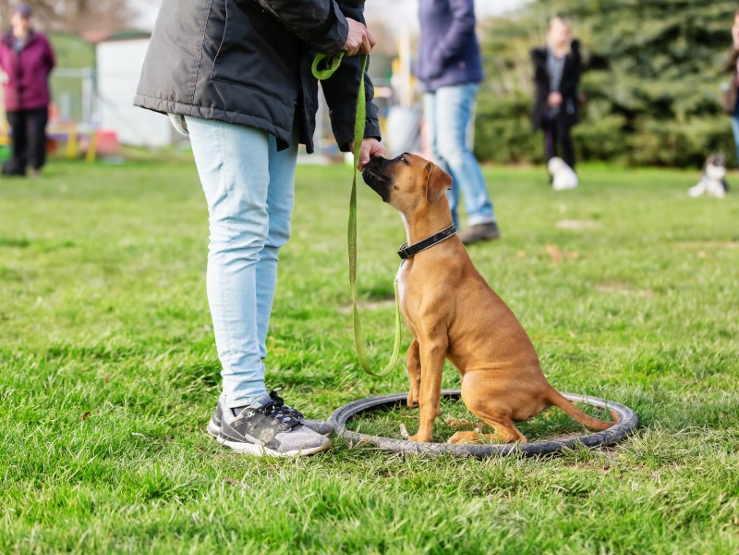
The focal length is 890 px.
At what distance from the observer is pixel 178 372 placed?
13.8 ft

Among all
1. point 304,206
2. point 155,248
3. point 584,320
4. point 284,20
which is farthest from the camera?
point 304,206

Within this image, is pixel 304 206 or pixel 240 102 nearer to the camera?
pixel 240 102

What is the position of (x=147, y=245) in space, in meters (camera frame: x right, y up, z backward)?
(-2.00, 0.29, -8.06)

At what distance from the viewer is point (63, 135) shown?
76.0 feet

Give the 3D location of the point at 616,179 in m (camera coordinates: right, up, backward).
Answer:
(5.35, 2.11, -19.38)

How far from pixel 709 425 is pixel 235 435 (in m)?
1.85

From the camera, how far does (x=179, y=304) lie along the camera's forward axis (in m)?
5.60

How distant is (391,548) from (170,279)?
4530mm

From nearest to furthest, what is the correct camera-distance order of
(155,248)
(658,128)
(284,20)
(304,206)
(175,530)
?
1. (175,530)
2. (284,20)
3. (155,248)
4. (304,206)
5. (658,128)

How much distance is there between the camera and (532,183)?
17.0 meters

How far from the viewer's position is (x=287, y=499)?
2668mm

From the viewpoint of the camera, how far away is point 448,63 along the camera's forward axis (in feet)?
26.1

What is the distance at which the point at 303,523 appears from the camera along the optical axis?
8.26 feet

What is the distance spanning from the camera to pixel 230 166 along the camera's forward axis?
10.5 feet

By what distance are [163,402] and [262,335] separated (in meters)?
0.59

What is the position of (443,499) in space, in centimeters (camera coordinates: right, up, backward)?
(23, -68, -273)

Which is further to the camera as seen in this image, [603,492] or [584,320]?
[584,320]

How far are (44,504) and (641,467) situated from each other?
1.95 m

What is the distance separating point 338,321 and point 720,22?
2371cm

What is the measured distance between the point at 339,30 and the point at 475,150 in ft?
80.5

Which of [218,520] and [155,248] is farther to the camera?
[155,248]

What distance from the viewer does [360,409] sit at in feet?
12.2
